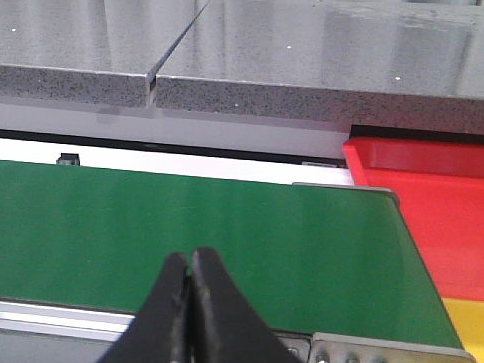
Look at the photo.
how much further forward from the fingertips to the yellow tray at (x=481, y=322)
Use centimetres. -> 16.3 centimetres
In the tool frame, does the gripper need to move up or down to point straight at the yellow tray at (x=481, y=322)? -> down
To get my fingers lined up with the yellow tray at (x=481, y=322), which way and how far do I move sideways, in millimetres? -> 191 millimetres right
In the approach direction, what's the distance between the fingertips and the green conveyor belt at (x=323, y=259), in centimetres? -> 16.0 centimetres
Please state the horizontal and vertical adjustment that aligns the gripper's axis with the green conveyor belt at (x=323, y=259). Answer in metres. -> 0.082 metres right; 0.094 metres down
